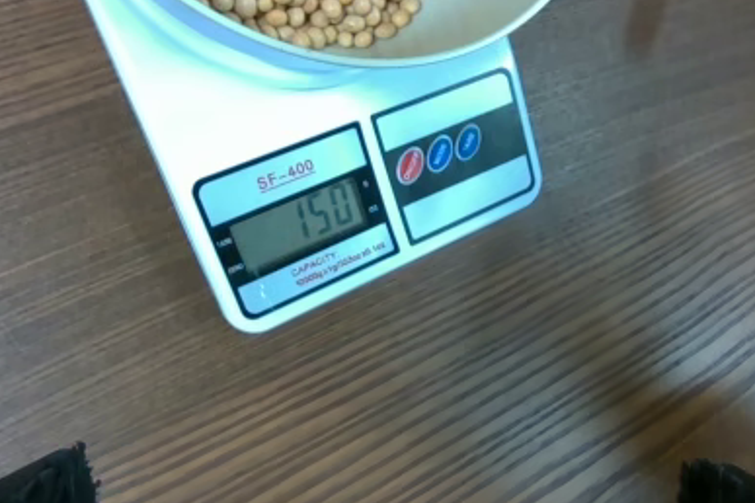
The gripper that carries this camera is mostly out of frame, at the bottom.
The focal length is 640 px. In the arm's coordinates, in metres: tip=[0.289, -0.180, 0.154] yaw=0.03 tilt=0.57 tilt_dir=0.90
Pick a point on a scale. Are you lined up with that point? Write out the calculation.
Scale: at (334, 172)
Going straight down, the gripper lands at: (237, 336)
Offset right in the image ≈ 0.033 m
Offset up in the image ≈ 0.064 m
Image right, in the arm's axes = (cos(yaw), sin(yaw)) = (cos(0.03), sin(0.03)) = (1.000, 0.030)
Image up, in the arm's axes = (-sin(yaw), cos(yaw)) = (-0.030, 1.000)
Move = offset right · image right + offset up · image up = 0.033 · (1.000, 0.030) + 0.064 · (-0.030, 1.000) = (0.031, 0.065) m
New position = tip + move = (0.289, -0.180) + (0.031, 0.065) = (0.320, -0.115) m
Length of the move = √(0.031² + 0.065²) = 0.072 m
Lined up (within 0.02 m)? 0.072 ≥ 0.02, so no
